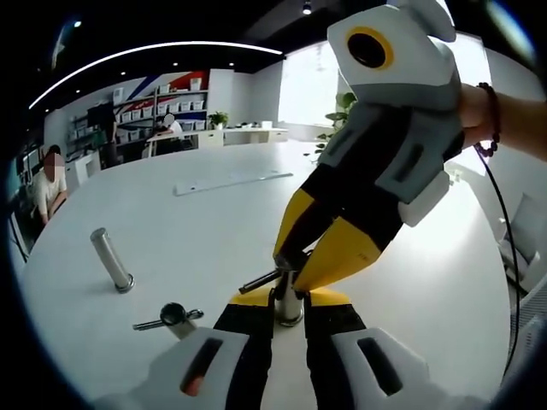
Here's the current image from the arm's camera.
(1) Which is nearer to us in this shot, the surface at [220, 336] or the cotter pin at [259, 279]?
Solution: The surface at [220, 336] is closest.
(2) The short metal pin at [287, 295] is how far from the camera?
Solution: Estimated at 11 centimeters.
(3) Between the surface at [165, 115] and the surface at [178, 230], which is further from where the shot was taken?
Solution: Probably the surface at [165, 115].
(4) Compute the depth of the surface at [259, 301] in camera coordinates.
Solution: I'd say 8 centimeters.
